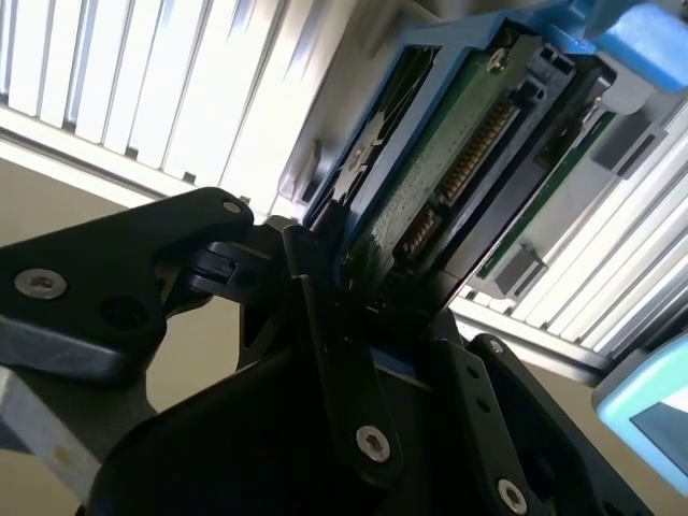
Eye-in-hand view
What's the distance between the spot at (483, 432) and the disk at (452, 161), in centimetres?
5.8 cm.

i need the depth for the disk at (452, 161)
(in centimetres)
9.8 cm.

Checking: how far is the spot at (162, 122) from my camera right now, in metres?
0.276 m.

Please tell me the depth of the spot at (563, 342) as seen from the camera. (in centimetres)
38.6 cm.

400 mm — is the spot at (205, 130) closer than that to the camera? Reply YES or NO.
YES.

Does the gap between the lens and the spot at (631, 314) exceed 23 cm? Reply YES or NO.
YES.

